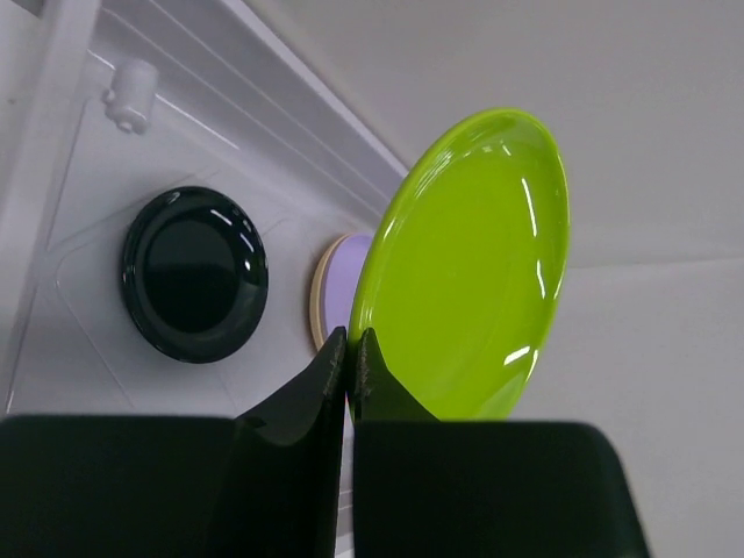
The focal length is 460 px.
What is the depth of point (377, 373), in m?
0.102
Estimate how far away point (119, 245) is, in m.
0.336
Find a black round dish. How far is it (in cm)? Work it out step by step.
Pixel: (194, 273)
Opposite edges: (195, 186), (195, 362)
Size in the image = 362 − 186 = 176 px
Physical size ≈ 14.5 cm
Distance = focal length × physical size / size in the image = 460 × 14.5 / 176 = 37.9 cm
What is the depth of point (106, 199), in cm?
32.9
